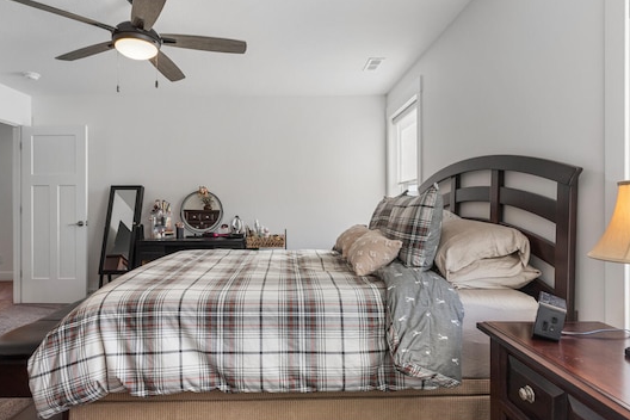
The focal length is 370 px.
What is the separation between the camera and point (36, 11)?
2.43 meters

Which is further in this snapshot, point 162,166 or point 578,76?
point 162,166

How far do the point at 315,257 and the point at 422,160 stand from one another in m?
1.45

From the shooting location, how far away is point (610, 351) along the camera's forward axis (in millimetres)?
1119

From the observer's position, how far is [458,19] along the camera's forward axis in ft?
8.74

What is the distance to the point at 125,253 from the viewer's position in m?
4.29

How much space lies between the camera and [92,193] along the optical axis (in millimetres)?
4401

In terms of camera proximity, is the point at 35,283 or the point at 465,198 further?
the point at 35,283

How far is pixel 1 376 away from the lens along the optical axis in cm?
149

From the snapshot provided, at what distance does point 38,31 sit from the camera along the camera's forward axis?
8.87 feet

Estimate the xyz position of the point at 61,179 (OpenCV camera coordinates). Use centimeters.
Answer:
(-297, -36, 416)

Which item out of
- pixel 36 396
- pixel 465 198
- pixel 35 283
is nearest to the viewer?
pixel 36 396

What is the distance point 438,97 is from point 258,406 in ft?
8.52

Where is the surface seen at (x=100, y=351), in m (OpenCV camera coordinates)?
(-0.86, 0.56, 1.43)

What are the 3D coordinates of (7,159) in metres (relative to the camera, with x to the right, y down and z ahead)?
(-4.59, -0.76, 5.27)

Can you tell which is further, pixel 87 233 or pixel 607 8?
pixel 87 233

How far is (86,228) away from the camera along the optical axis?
13.7 ft

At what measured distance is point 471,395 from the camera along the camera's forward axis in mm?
1661

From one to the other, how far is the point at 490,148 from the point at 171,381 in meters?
2.13

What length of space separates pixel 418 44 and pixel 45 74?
3632 millimetres

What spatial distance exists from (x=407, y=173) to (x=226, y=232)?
2.23 m

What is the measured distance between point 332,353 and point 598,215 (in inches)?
47.0

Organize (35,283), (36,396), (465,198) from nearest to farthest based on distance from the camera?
1. (36,396)
2. (465,198)
3. (35,283)
